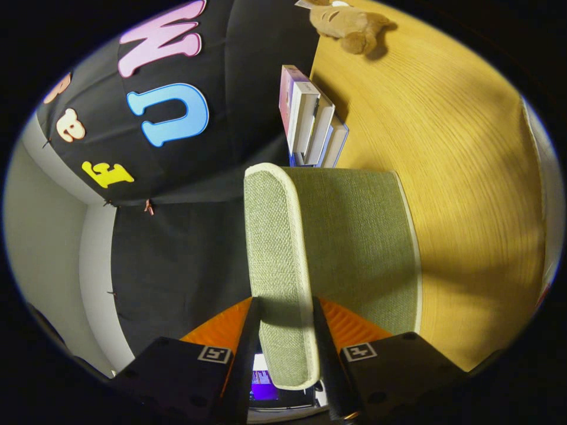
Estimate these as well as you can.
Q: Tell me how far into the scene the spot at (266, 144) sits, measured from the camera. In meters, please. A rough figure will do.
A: 0.85 m
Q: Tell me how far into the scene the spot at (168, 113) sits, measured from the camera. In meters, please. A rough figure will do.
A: 0.54 m
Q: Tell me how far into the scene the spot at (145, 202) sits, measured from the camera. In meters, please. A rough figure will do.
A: 1.10 m
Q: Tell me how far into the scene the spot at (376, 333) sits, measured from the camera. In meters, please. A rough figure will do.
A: 0.07 m
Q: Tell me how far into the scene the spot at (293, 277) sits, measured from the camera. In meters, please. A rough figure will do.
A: 0.13 m
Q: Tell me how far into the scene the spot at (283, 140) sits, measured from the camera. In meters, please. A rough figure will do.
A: 0.83 m
